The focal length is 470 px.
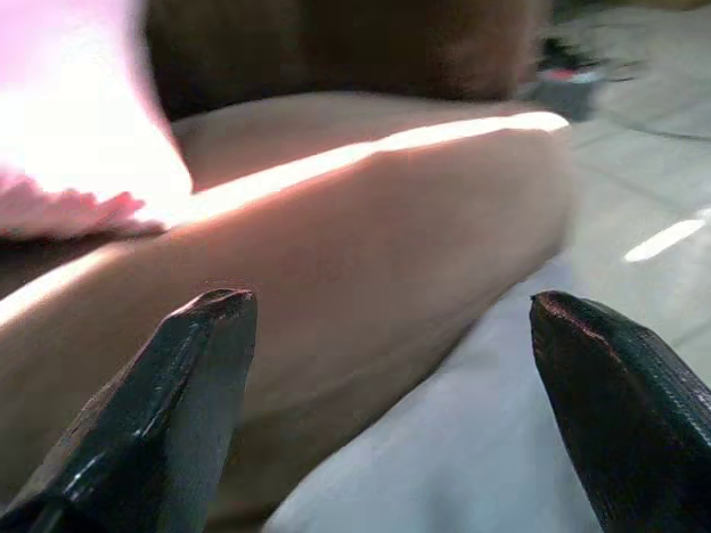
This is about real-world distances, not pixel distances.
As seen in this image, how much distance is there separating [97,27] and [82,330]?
0.280m

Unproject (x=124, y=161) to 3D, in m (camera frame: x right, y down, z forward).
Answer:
(-0.174, -0.079, 0.349)

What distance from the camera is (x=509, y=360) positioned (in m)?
0.310

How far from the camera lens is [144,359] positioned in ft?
0.222

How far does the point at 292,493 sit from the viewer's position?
28.7 centimetres

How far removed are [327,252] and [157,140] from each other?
0.596 feet

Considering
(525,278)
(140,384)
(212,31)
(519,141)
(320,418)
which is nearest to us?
(140,384)

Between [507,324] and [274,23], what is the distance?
0.546 m

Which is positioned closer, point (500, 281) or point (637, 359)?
point (637, 359)

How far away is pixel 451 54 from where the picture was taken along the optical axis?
1.886ft

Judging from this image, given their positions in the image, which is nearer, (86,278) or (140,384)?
(140,384)

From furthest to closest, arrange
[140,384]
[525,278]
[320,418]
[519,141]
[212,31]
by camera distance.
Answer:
1. [212,31]
2. [519,141]
3. [525,278]
4. [320,418]
5. [140,384]

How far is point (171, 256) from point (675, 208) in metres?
1.014

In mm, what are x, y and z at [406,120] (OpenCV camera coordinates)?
(57, -164, 521)

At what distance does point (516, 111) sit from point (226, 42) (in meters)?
0.405

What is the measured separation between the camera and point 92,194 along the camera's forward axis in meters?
0.332

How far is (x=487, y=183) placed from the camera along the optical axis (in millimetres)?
419

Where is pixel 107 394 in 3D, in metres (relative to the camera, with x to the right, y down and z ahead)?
(-0.034, 0.017, 0.063)

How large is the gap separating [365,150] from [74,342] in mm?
292

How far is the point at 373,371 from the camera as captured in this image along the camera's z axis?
12.98 inches

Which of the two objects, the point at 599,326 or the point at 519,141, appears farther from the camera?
the point at 519,141

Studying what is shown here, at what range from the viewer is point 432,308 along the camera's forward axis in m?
0.342

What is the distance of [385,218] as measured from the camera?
1.240 ft
